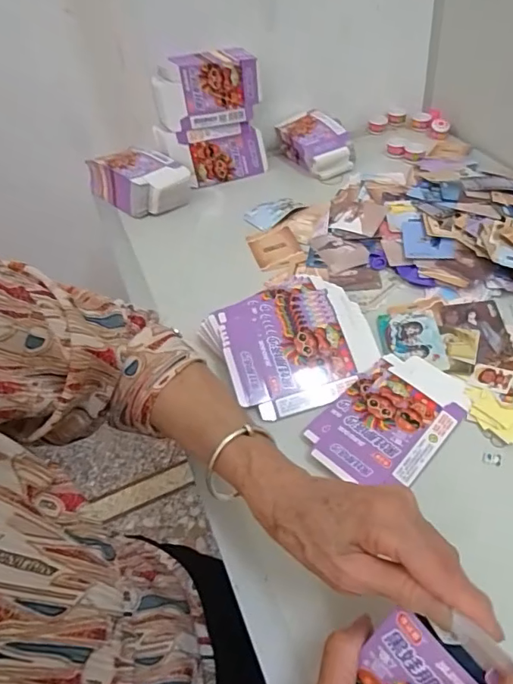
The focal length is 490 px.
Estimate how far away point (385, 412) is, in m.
0.450
